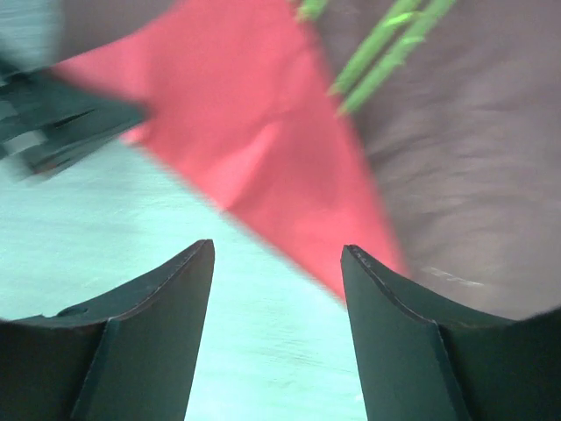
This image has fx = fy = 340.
Q: In this picture, how far from the camera is point [369, 248]? Reply in plain English.
A: I'd say 27.6 cm.
Q: Depth to point [334, 368], please. Reply in plain English.
A: The camera is 30.8 cm from point [334, 368].
Q: how far away is point [71, 86] from the camera in this shot
Reply in plain English.
A: About 25.8 cm.
Q: Need depth of point [422, 291] from the camera. Reply in plain English.
A: Point [422, 291] sits about 9.1 cm away.
Q: How much farther from the viewer is point [58, 306] than point [241, 139]? Reply in plain English.
A: Depth difference is 7.8 cm.
Q: Point [170, 329] and point [422, 291]: distance? Reply in plain English.
A: My estimate is 6.9 cm.
Q: Guess how far point [170, 329] is from the lens. Reply in plain English.
A: Point [170, 329] sits about 9.3 cm away.
